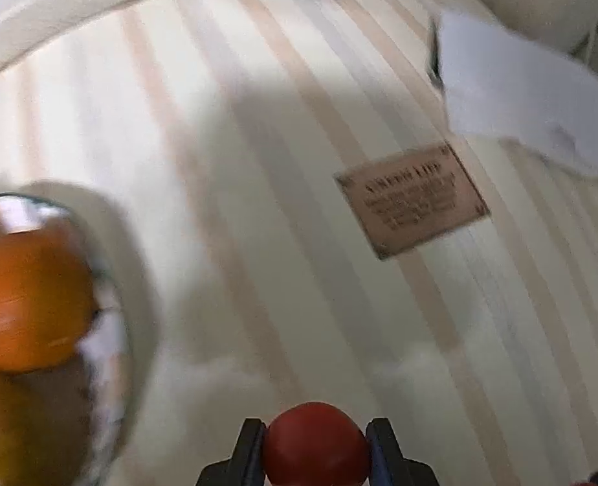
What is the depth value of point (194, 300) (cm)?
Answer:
17.9 cm
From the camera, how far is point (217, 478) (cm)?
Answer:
7.4 cm
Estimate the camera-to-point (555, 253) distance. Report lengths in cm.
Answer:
20.9 cm
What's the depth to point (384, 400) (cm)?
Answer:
17.2 cm
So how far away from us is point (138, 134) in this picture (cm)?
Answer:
20.6 cm
